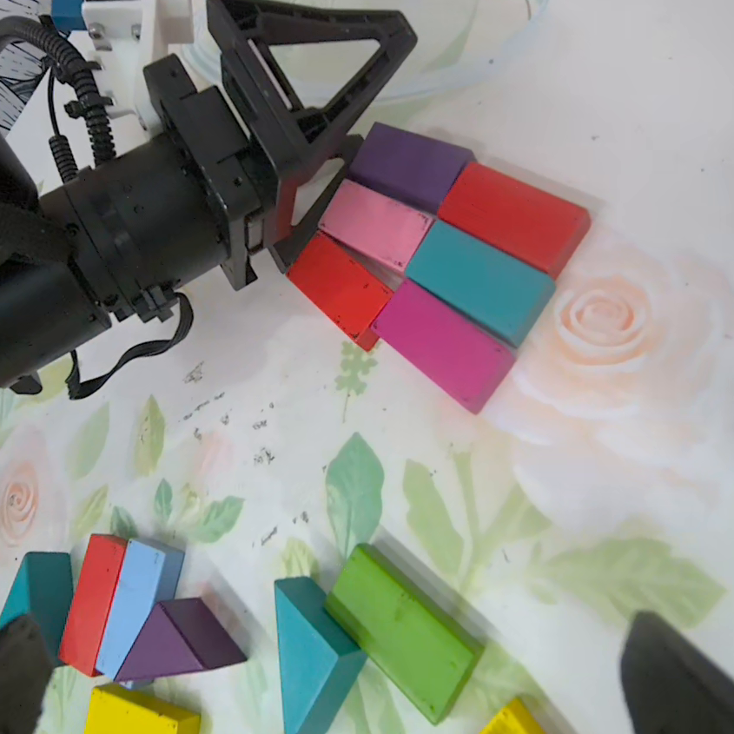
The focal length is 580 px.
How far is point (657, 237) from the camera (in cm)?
23.8
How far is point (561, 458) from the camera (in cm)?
23.2
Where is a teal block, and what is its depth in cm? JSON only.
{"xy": [483, 280], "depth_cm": 25.6}
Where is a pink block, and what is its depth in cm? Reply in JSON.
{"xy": [374, 223], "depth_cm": 29.3}
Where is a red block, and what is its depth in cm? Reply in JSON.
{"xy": [338, 288], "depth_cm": 29.5}
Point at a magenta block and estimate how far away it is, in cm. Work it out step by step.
Location: (442, 343)
Opposite edges: (387, 306), (498, 385)
Span in the image = sqrt((498 - 387)^2 + (385 - 306)^2) = 136 px
Actual span ≈ 6.1 cm
Depth = focal length * actual span / span in the image = 580 * 6.1 / 136 = 26.0 cm
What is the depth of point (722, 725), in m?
0.070
